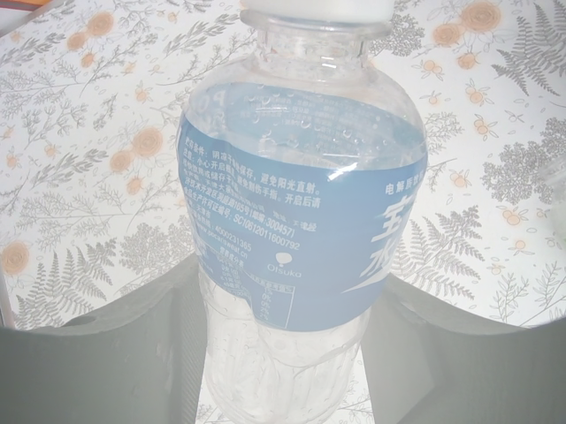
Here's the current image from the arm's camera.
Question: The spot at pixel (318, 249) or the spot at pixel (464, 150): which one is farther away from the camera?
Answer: The spot at pixel (464, 150)

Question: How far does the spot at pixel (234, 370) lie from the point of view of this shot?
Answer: Approximately 12.1 cm

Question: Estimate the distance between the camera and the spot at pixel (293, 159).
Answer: Approximately 7.1 cm

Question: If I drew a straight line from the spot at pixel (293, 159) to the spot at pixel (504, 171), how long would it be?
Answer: Approximately 35.1 cm

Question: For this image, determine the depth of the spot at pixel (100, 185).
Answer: Approximately 42.2 cm

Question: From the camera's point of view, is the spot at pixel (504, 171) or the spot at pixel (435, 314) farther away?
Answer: The spot at pixel (504, 171)

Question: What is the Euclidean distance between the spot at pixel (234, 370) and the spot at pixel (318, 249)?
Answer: Approximately 6.9 cm

